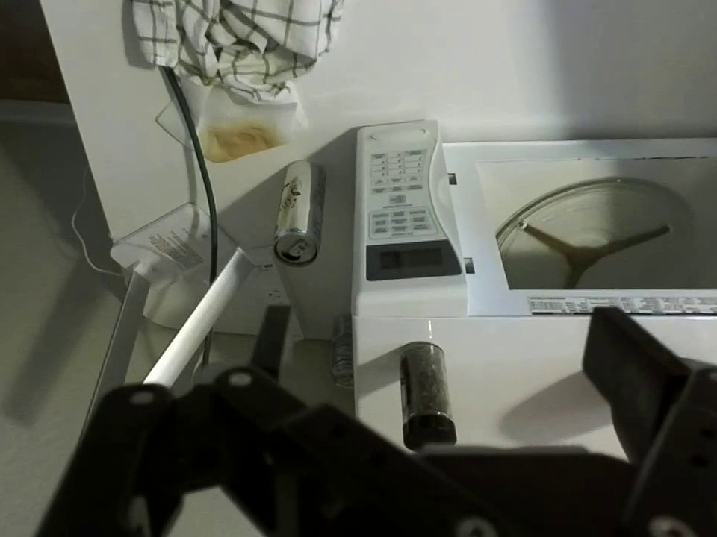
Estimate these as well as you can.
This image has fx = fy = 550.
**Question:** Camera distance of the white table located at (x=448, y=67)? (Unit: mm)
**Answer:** 645

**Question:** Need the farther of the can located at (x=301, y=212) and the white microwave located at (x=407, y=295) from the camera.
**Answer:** can

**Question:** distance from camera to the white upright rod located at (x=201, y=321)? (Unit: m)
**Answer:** 0.651

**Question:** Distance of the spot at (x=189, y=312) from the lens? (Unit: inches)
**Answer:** 37.3

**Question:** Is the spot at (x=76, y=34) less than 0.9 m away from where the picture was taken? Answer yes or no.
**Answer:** yes

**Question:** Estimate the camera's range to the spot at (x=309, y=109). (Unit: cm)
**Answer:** 68.4

